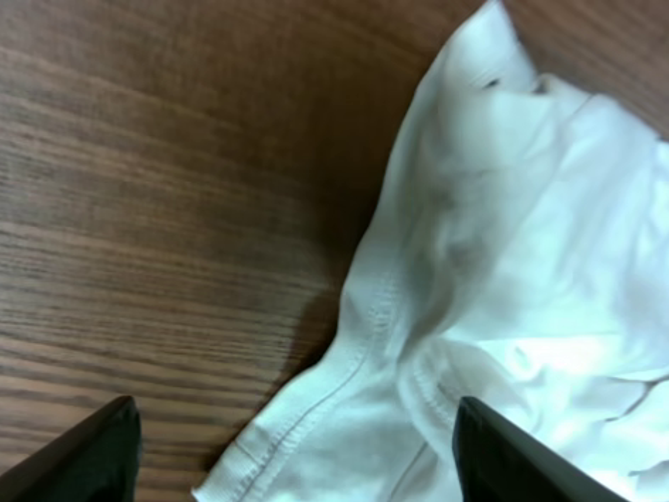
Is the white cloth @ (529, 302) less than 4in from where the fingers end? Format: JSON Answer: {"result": true}
